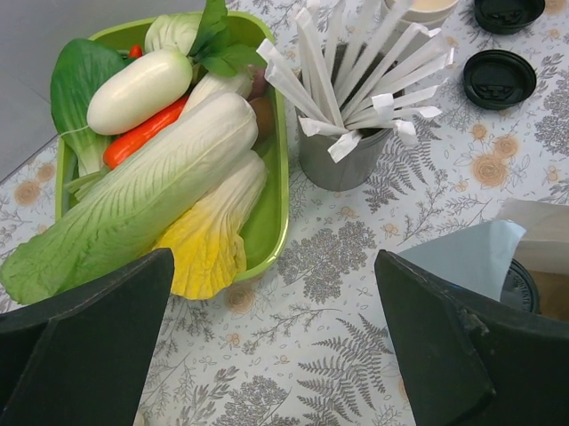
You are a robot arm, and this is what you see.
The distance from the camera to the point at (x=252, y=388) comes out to 42.2 cm.
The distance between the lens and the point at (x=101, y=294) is 9.4 cm.
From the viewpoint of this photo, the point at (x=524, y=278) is 28.9 cm away.
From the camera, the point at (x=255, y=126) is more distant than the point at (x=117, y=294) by 26.9 cm.
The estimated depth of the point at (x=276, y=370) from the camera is 42.4 cm.
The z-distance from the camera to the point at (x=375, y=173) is 46.8 cm.
